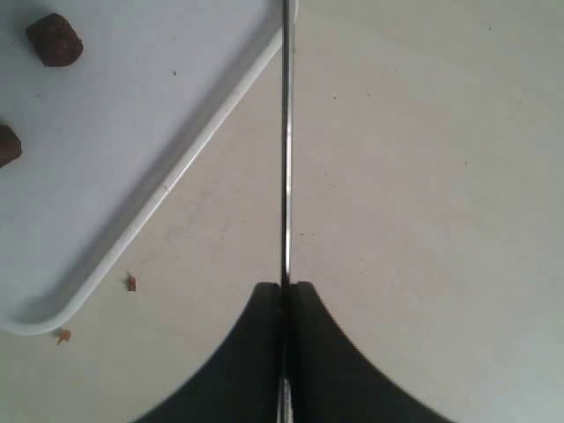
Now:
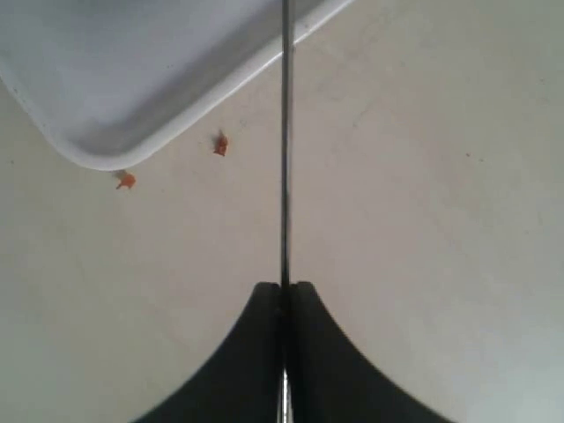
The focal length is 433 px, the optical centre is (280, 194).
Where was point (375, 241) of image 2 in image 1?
hidden
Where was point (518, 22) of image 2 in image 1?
[300, 147]
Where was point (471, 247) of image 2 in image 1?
[330, 297]
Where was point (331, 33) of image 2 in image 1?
[187, 186]
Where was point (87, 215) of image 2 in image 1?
[37, 374]
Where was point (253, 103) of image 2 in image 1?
[147, 246]
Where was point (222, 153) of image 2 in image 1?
[134, 290]
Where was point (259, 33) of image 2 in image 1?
[138, 199]
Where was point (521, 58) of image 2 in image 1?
[310, 167]
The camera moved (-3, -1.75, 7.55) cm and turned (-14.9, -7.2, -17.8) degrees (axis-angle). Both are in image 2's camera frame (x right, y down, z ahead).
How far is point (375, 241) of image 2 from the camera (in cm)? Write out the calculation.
Same point in image 1: hidden, so can't triangulate
Depth by eye ≈ 19.4 cm
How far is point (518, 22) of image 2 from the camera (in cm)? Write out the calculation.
Same point in image 1: (300, 147)
Lens distortion: small
With the camera's turn undone = (300, 147) rotated by (14.9, 7.2, 17.8) degrees = (391, 45)
Disparity in x = 391 - 518 = -127 px
Pixels from centre = 391 - 280 = 111 px
Depth = (focal length · move right - pixels from centre · move ahead) / disparity = (433 · (-3) - 111 · 7.55) / (-127) = (-1299 - 838.05) / (-127) = -2137.05 / (-127) = 16.8 cm
